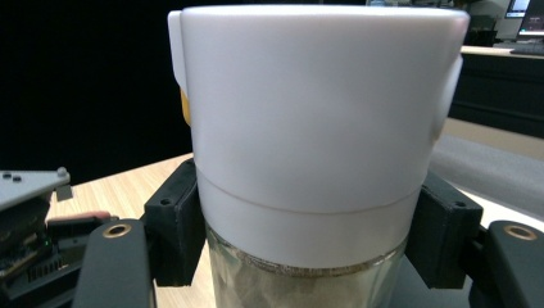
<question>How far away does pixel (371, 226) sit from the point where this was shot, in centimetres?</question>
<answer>approximately 6.2cm</answer>
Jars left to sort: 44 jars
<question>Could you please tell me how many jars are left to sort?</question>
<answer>There are 44 jars left to sort.</answer>
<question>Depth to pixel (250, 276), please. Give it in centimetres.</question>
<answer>approximately 6.9cm</answer>
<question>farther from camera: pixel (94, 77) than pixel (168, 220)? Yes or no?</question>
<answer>yes</answer>
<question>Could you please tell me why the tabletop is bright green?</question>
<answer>The tabletop isn't bright green; it is a light wood colour.</answer>
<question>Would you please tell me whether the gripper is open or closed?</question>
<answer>The gripper is partly open, with its jaws on either side of an object.</answer>
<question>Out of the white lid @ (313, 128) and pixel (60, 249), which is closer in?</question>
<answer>the white lid @ (313, 128)</answer>
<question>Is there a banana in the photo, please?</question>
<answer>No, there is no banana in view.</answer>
